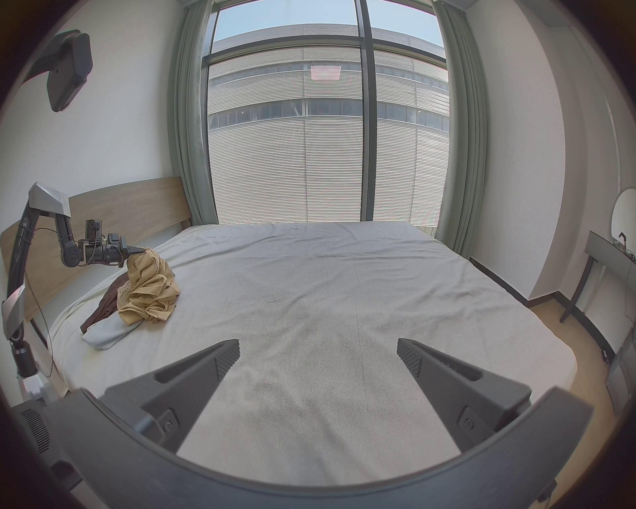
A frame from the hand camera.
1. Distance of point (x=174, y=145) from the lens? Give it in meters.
Roughly 1.064 m.
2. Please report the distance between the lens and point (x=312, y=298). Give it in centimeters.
Roughly 51.1 cm.
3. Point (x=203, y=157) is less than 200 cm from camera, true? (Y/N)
Y.
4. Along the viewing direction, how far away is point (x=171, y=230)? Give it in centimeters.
Roughly 120.0 cm.
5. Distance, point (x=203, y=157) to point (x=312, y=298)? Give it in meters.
Roughly 1.495 m.
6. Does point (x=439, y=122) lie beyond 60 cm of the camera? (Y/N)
Y.
